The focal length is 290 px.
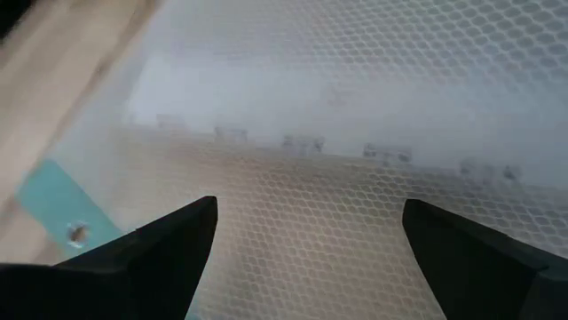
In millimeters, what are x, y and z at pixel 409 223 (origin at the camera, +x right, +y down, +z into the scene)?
(44, 22, 103)

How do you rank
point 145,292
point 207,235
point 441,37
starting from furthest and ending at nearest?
point 441,37, point 207,235, point 145,292

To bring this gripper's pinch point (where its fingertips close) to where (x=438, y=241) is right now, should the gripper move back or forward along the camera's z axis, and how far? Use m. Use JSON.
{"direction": "back", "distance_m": 0.024}

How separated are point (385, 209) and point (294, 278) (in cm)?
5.1

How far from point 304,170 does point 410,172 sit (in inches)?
1.90

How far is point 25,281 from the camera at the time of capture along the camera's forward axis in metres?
0.036

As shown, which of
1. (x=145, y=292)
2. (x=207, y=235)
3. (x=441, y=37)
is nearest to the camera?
(x=145, y=292)

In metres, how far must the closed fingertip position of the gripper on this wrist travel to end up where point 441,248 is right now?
0.044

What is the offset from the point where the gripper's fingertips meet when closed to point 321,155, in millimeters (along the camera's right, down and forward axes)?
(7, -23, 31)

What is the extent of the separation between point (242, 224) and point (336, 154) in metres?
0.057

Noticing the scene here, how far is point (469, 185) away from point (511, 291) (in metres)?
0.061

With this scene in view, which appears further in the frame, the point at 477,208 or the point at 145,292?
the point at 477,208

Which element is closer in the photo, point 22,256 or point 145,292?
point 145,292

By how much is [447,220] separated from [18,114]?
30.6 cm

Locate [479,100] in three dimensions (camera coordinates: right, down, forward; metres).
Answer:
(0.082, -0.026, 0.121)

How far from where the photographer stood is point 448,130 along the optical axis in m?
0.123

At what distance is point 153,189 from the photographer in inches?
6.19

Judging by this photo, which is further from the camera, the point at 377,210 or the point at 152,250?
the point at 377,210

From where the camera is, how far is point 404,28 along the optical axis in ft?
0.459

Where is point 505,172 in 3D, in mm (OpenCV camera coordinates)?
(86, 4, 111)

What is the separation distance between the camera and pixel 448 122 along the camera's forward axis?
12.4 cm

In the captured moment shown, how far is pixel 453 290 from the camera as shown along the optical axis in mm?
80

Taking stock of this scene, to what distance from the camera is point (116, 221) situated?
15.9 centimetres

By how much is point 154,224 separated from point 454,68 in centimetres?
13.6

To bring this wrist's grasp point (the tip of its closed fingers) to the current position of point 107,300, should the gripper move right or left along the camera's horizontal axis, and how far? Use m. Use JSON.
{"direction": "left", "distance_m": 0.041}

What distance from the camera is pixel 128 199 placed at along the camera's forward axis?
0.161 meters

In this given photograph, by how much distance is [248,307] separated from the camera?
0.416 feet
